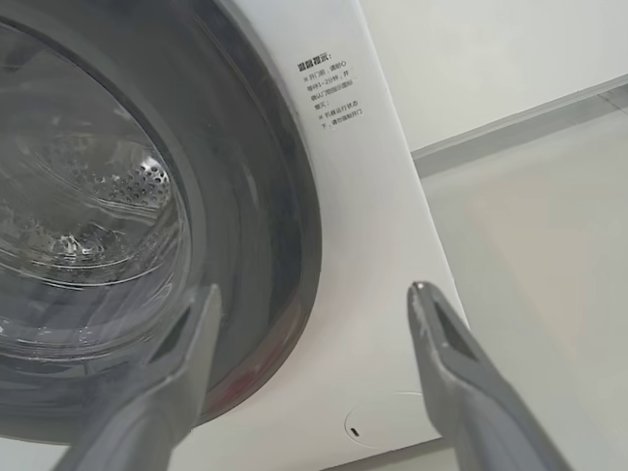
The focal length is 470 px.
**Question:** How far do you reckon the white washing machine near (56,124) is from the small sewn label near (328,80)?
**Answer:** I get 21.1 cm.

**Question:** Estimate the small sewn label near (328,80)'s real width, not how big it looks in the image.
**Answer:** Around 3.2 cm across.

